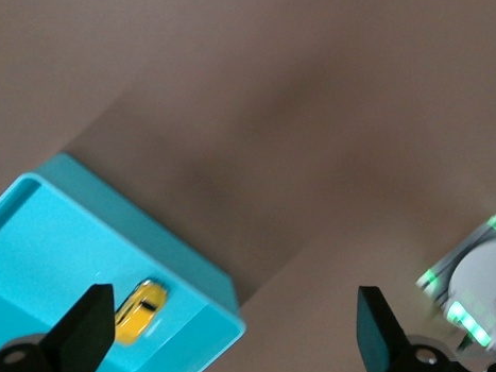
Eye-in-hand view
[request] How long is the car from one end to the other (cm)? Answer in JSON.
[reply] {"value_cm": 9.9}
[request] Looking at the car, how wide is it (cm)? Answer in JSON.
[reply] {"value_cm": 4.6}
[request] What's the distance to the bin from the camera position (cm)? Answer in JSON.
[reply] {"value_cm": 52.6}
